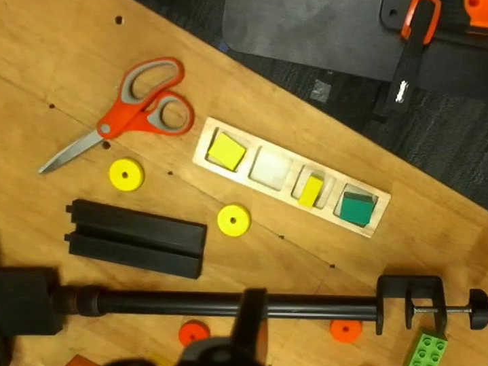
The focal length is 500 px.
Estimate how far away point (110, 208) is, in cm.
56.3
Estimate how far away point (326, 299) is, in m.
0.551
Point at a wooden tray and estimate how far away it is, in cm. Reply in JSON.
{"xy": [291, 177], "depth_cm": 54.1}
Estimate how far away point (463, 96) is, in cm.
47.5
